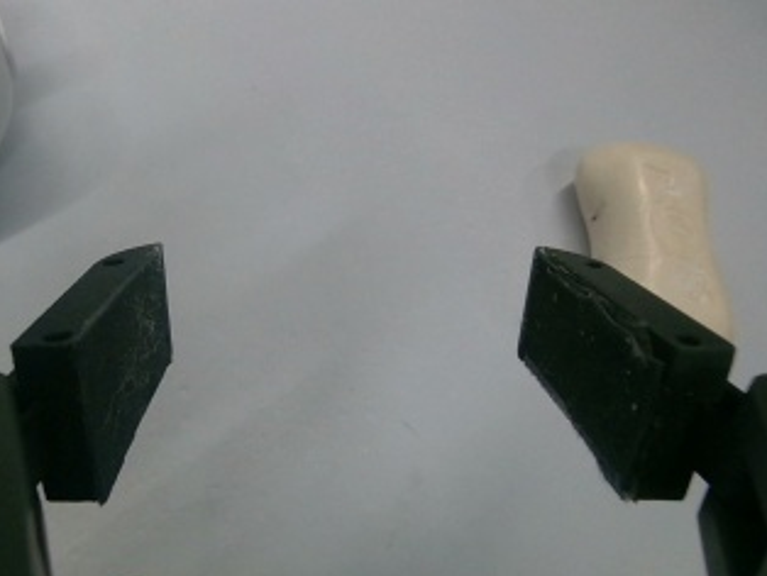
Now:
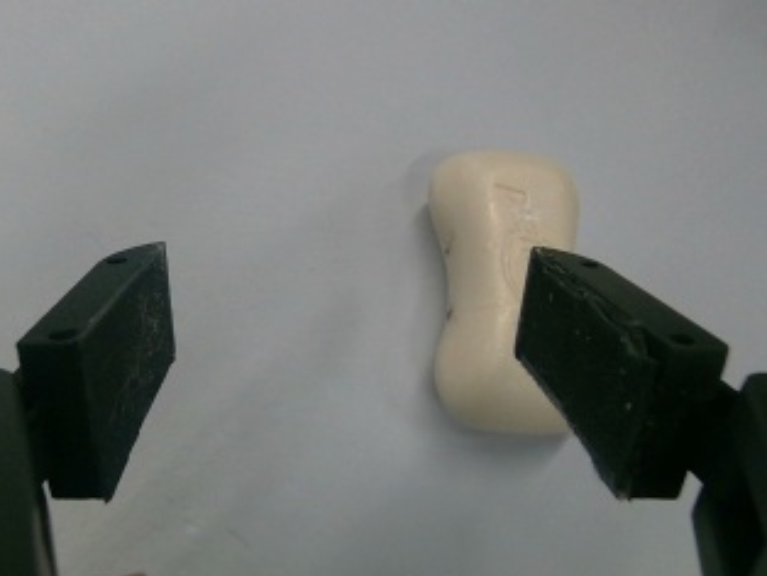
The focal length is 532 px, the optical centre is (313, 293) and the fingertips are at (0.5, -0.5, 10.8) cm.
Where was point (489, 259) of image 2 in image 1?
[639, 221]
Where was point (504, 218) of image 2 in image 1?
[651, 191]
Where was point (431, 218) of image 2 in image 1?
[576, 193]
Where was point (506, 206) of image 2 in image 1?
[653, 182]
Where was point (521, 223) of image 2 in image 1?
[666, 196]
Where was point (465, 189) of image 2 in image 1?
[616, 166]
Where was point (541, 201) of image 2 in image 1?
[682, 181]
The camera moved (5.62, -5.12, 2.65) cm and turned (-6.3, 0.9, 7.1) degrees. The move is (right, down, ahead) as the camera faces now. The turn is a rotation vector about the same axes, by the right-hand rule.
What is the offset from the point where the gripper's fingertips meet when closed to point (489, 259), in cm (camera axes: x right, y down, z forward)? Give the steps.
Same point in image 1: (639, 221)
Lens distortion: small
With the camera's turn undone = (639, 221) rotated by (6.3, -0.9, -7.1) degrees = (621, 121)
Shift in y = 121 - 259 = -138 px
Pixels from centre = 121 - 293 = -172 px
Depth = (focal length · move down - pixels from centre · move ahead) / shift = (532 · (-5.12) - (-172) · 2.65) / (-138) = (-2723.84 - (-455.8)) / (-138) = -2268.04 / (-138) = 16.4 cm
Right of the camera = (x - centre x) · depth / focal length = (489 - 313) · 16.4 / 532 = 5.4 cm
Down from the camera = (y - centre y) · depth / focal length = (259 - 293) · 16.4 / 532 = -1.0 cm
Offset = (right, down, depth) - fingertips = (5.4, -1.0, 16.4) - (0.5, -0.5, 10.8) = (4.9, -0.5, 5.6) cm
Would closing now pinch that exact spot? no
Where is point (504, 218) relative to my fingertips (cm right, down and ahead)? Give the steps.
Same point in image 1: (651, 191)
Lens distortion: small
With the camera's turn undone = (651, 191) rotated by (6.3, -0.9, -7.1) degrees = (631, 88)
Shift in y = 88 - 218 = -130 px
Pixels from centre = 88 - 293 = -205 px
Depth = (focal length · move down - pixels from centre · move ahead) / shift = (532 · (-5.12) - (-205) · 2.65) / (-130) = (-2723.84 - (-543.25)) / (-130) = -2180.59 / (-130) = 16.8 cm
Right of the camera = (x - centre x) · depth / focal length = (504 - 313) · 16.8 / 532 = 6.0 cm
Down from the camera = (y - centre y) · depth / focal length = (218 - 293) · 16.8 / 532 = -2.4 cm
Offset = (right, down, depth) - fingertips = (6.0, -2.4, 16.8) - (0.5, -0.5, 10.8) = (5.5, -1.9, 6.0) cm
Would closing now pinch that exact spot? no
